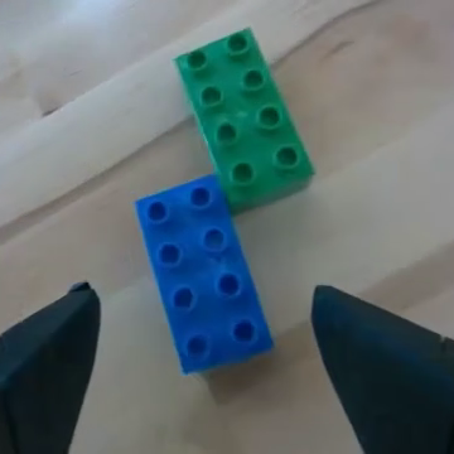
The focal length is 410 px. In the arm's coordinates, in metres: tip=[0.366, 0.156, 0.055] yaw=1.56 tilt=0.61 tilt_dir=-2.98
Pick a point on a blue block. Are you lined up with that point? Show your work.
Blue block: pixel (203, 278)
Spot straight below the gripper: (212, 308)
Error right in the image ≈ -0.003 m
Error up in the image ≈ 0.011 m
Image right, in the arm's axes = (cos(yaw), sin(yaw)) = (cos(1.56), sin(1.56)) = (0.011, 1.000)
Image up, in the arm's axes = (-sin(yaw), cos(yaw)) = (-1.000, 0.011)
Move = error right · image right + error up · image up = -0.003 · (0.011, 1.000) + 0.011 · (-1.000, 0.011) = (-0.011, -0.003) m
Goal = tip + move = (0.366, 0.156) + (-0.011, -0.003) = (0.355, 0.153) m
Length of the move = √((-0.011)² + (-0.003)²) = 0.011 m
Lined up (within 0.02 m)? 0.011 < 0.02, so yes
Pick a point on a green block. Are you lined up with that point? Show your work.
Green block: pixel (245, 116)
Spot straight below the gripper: (212, 308)
Error right in the image ≈ 0.013 m
Error up in the image ≈ 0.068 m
Image right, in the arm's axes = (cos(yaw), sin(yaw)) = (cos(1.56), sin(1.56)) = (0.011, 1.000)
Image up, in the arm's axes = (-sin(yaw), cos(yaw)) = (-1.000, 0.011)
Move = error right · image right + error up · image up = 0.013 · (0.011, 1.000) + 0.068 · (-1.000, 0.011) = (-0.068, 0.014) m
Goal = tip + move = (0.366, 0.156) + (-0.068, 0.014) = (0.298, 0.170) m
Length of the move = √((-0.068)² + 0.014²) = 0.069 m
Lined up (within 0.02 m)? 0.069 ≥ 0.02, so no
